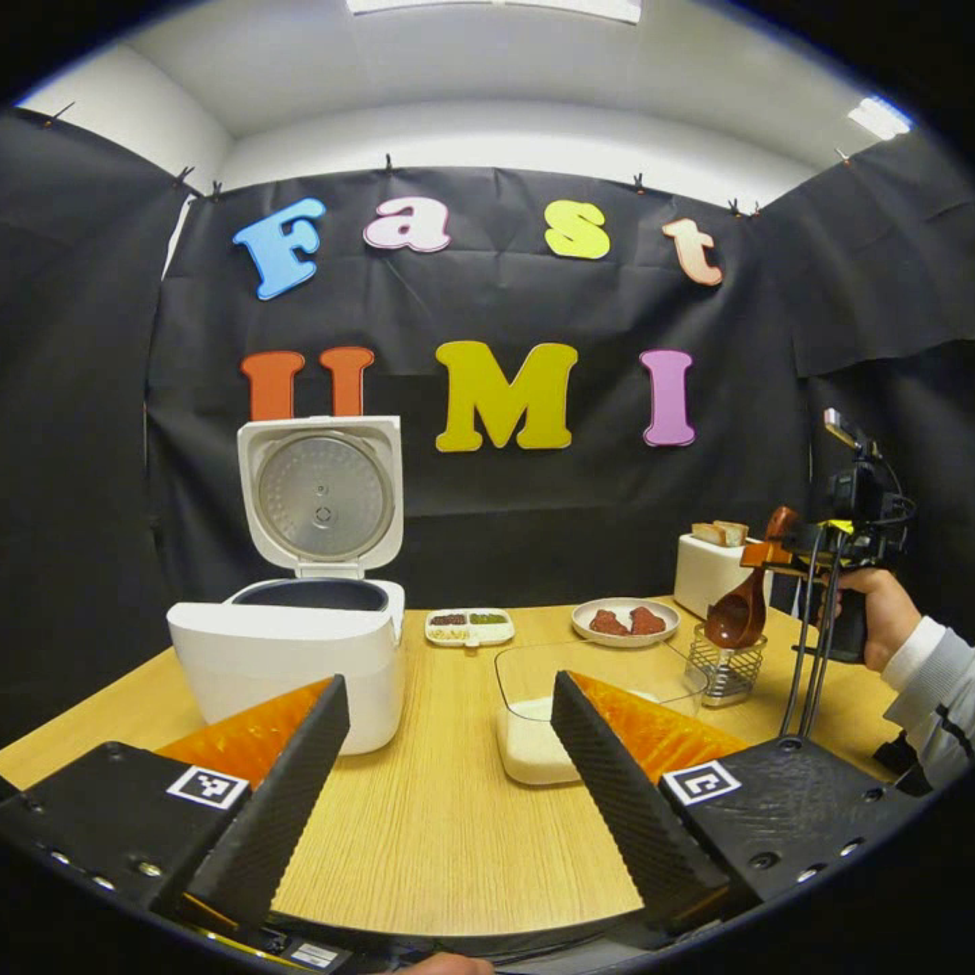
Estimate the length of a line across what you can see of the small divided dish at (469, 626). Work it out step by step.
Physical span ≈ 15.0 cm
Edges: (424, 629), (513, 629)
Span in pixels = 513 − 424 = 89 px
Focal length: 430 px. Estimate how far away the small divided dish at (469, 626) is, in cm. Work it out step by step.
Depth = focal length × physical span / span in pixels = 430 × 15.0 / 89 = 72.5 cm
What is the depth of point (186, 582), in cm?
88.5
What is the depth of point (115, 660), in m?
0.650
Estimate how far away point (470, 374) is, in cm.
92.5
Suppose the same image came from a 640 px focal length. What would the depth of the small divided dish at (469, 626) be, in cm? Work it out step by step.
Depth = focal length × physical span / span in pixels = 640 × 15.0 / 89 = 107.9 cm
